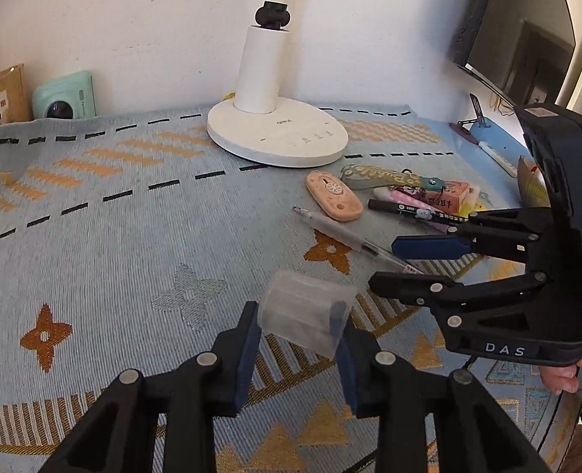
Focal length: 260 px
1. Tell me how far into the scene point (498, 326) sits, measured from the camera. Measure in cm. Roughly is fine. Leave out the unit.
9
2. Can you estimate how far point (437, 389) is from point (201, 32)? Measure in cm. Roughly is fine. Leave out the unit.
36
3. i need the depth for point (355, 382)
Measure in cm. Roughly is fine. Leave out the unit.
7
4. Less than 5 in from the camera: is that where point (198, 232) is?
No.
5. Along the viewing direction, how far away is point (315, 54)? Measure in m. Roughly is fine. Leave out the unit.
0.31
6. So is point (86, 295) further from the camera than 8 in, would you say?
No.
